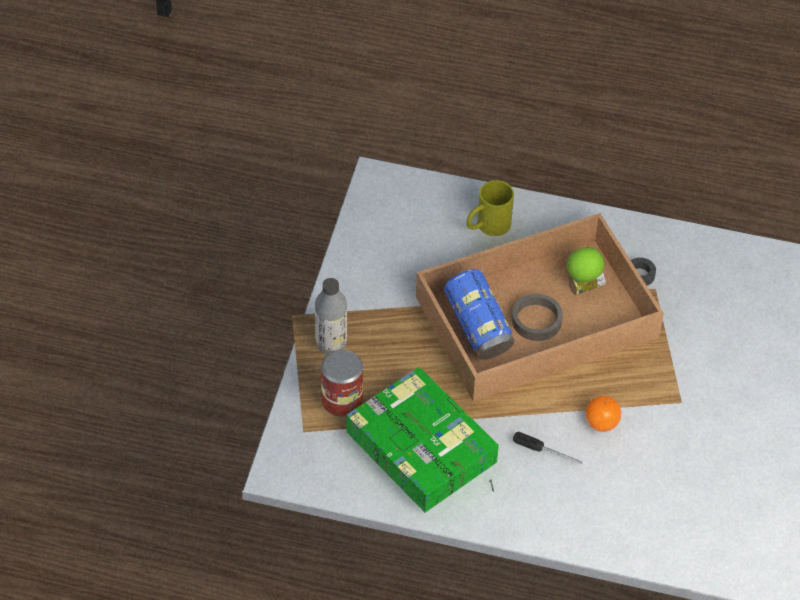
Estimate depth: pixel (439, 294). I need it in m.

3.97 m

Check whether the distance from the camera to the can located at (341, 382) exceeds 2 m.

Yes

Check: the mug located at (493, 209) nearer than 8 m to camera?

Yes

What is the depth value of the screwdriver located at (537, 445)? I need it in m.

3.74 m

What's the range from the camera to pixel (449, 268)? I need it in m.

3.93 m

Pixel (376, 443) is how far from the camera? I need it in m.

3.69 m

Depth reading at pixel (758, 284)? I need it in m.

4.00 m

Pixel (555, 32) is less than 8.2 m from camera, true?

Yes

